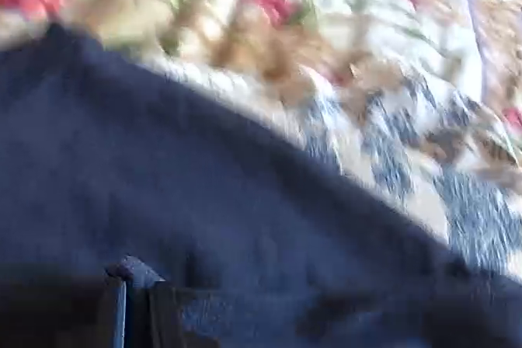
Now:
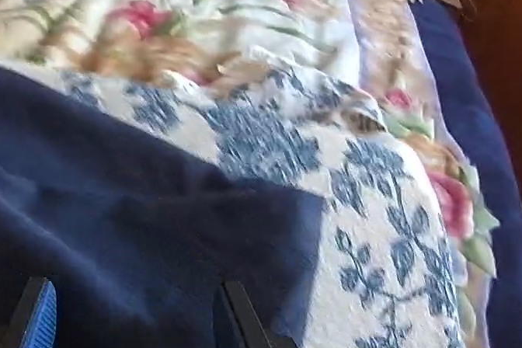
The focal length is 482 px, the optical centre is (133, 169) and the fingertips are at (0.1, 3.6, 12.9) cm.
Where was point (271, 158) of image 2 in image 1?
[488, 235]
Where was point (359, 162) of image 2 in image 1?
out of view
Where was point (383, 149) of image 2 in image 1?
out of view
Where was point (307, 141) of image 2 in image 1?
[514, 218]
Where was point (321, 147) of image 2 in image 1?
out of view
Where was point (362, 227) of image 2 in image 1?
out of view
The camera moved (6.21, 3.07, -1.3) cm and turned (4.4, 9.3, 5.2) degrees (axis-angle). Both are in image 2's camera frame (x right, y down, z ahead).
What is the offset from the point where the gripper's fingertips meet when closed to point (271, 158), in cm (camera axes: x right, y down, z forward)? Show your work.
Same point in image 1: (488, 235)
Lens distortion: too large to triangulate
Depth by eye ≈ 18.0 cm
Right of the camera = (x − centre x) × depth ÷ focal length = (271 − 133) × 18.0 ÷ 482 = 5.2 cm
Down from the camera = (y − centre y) × depth ÷ focal length = (158 − 169) × 18.0 ÷ 482 = -0.4 cm
From the fingertips = (right, down, depth) − fingertips = (5.2, -0.4, 18.0) − (0.1, 3.6, 12.9) = (5.1, -4.0, 5.1) cm
If I closed now, would that point be between the fingertips? no
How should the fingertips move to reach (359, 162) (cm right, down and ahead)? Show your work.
Same point in image 1: out of view, so can't triangulate
Depth by eye ≈ 18.3 cm
Right of the camera ≈ 9.3 cm
Down from the camera ≈ -0.3 cm
From the fingertips = (right, down, depth) − fingertips = (9.3, -0.3, 18.3) − (0.1, 3.6, 12.9) = (9.2, -3.9, 5.4) cm
If I closed now, would that point be between the fingertips? no
